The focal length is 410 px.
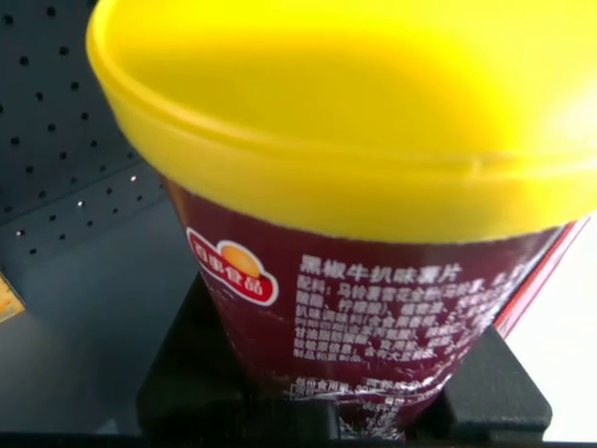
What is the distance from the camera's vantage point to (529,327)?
40.7cm

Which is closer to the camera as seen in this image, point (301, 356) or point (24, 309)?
point (301, 356)

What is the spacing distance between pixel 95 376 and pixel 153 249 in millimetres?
118

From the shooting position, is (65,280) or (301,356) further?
(65,280)

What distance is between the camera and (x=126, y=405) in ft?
0.919

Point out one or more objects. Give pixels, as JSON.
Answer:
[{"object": "can", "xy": [372, 286]}]

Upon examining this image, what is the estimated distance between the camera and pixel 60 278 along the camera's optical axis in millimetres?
336

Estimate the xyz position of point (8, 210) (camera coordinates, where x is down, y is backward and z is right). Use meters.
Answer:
(-0.010, -0.299, -0.216)

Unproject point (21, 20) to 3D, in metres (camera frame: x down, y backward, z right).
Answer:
(-0.119, -0.237, -0.162)

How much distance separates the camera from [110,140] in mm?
327

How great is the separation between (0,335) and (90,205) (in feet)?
0.389

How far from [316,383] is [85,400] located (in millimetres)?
278

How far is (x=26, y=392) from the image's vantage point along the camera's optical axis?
0.897 ft

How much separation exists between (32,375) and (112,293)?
7.9 cm

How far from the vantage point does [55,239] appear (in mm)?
341

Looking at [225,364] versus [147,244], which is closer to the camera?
[225,364]

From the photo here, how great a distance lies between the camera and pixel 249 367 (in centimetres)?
6.8

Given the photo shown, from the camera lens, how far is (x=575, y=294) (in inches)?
17.13
